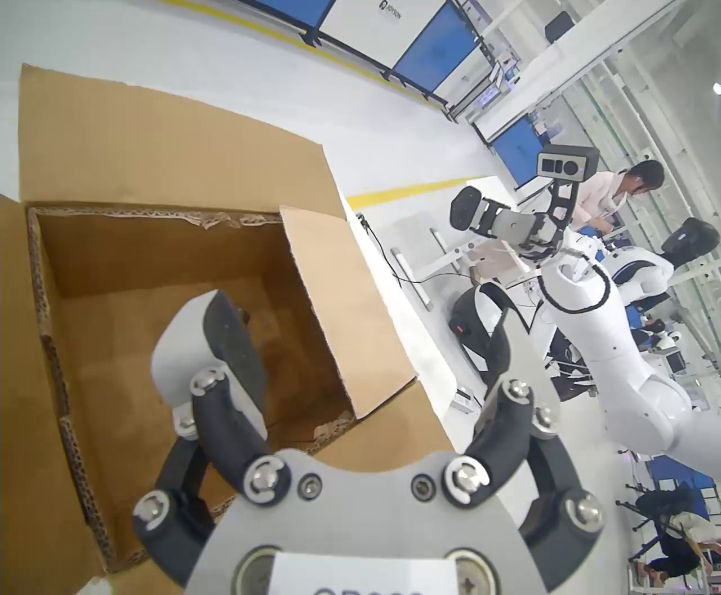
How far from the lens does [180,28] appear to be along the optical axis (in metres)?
1.366

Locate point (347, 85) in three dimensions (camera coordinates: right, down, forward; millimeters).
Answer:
(-197, -1997, 2465)

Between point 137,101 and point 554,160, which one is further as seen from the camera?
point 554,160

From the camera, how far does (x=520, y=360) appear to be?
96 millimetres

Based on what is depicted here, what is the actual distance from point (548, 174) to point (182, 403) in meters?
0.445

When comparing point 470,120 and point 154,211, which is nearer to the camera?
point 154,211

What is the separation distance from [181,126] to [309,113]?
2001mm

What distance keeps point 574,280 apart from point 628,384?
19.0 cm

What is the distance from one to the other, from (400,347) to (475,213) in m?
0.212

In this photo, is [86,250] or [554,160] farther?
[554,160]

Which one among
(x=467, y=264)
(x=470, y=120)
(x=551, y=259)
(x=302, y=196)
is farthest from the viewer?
(x=470, y=120)

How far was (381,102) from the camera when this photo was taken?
2.838 metres

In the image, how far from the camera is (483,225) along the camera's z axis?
38.0 cm

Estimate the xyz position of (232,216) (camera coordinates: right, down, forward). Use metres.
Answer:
(-0.134, -0.081, 0.263)

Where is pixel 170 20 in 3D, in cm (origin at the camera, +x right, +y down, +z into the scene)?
(-109.9, -154.1, 133.6)

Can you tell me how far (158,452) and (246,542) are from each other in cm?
30.9

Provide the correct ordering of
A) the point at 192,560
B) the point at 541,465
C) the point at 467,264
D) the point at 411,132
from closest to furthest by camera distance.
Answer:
the point at 192,560 < the point at 541,465 < the point at 467,264 < the point at 411,132

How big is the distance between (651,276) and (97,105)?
1.918m

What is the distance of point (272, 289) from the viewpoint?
0.425 m

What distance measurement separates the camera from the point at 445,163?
3.418m

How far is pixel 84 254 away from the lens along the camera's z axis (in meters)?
0.211

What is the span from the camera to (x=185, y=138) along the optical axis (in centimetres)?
24.4

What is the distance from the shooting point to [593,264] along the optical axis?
40.7 centimetres
